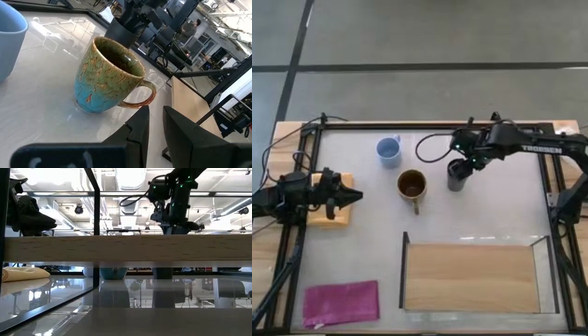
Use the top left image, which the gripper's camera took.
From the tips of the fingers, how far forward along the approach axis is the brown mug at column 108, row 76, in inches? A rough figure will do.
Around 4 in to go.
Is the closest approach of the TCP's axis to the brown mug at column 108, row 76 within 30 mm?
no
